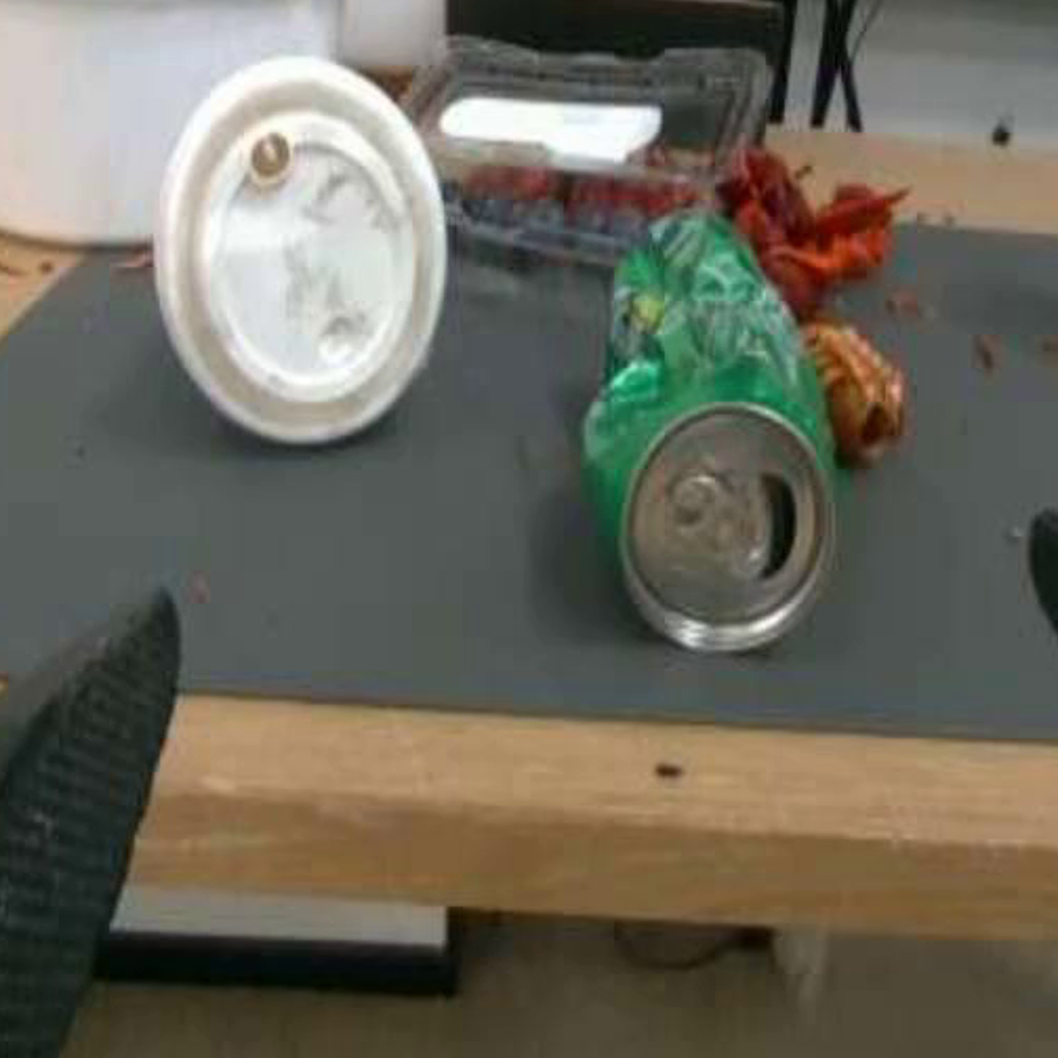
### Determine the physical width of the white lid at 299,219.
9.0 cm.

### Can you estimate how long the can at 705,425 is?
13.5 cm.

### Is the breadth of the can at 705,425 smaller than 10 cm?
Yes.

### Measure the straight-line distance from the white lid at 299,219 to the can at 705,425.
14.0 cm.

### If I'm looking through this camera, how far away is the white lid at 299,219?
31.4 cm.

